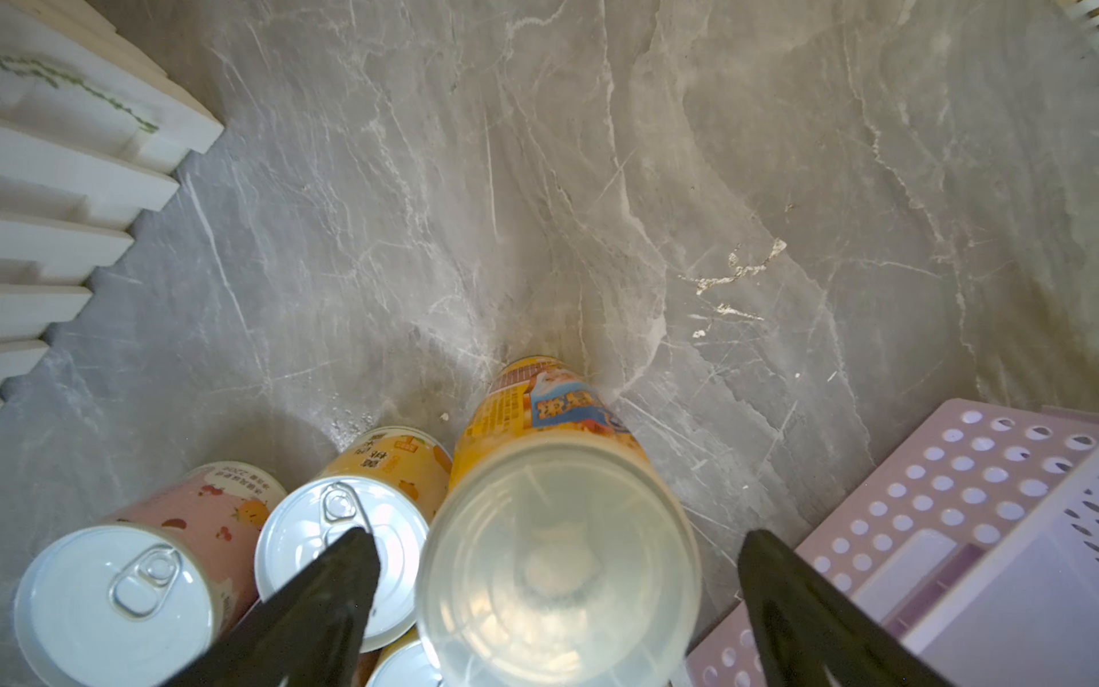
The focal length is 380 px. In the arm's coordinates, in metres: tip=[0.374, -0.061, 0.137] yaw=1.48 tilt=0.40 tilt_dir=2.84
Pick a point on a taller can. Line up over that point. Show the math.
Taller can: at (558, 585)
Where the gripper would land: (552, 550)
Gap right in the picture ≈ 0.000 m
Gap up in the picture ≈ 0.000 m
Picture right, in the arm's axes = (cos(yaw), sin(yaw)) = (cos(1.48), sin(1.48)) = (0.091, 0.996)
Picture up, in the arm's axes = (-sin(yaw), cos(yaw)) = (-0.996, 0.091)
Move = gap right · picture right + gap up · picture up = 0.000 · (0.091, 0.996) + 0.000 · (-0.996, 0.091) = (0.000, 0.000) m
Goal = tip + move = (0.374, -0.061) + (0.000, 0.000) = (0.374, -0.061) m
Distance to move = √(0.000² + 0.000²) = 0.000 m
Already lined up (within 0.02 m)? 0.000 < 0.02, so yes
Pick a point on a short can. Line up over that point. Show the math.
Short can: at (139, 588)
Where the gripper would land: (552, 550)
Gap right in the picture ≈ -0.165 m
Gap up in the picture ≈ -0.051 m
Picture right, in the arm's axes = (cos(yaw), sin(yaw)) = (cos(1.48), sin(1.48)) = (0.091, 0.996)
Picture up, in the arm's axes = (-sin(yaw), cos(yaw)) = (-0.996, 0.091)
Move = gap right · picture right + gap up · picture up = -0.165 · (0.091, 0.996) + (-0.051) · (-0.996, 0.091) = (0.036, -0.169) m
Goal = tip + move = (0.374, -0.061) + (0.036, -0.169) = (0.410, -0.230) m
Distance to move = √(0.036² + (-0.169)²) = 0.173 m
Already lined up (within 0.02 m)? 0.173 ≥ 0.02, so no
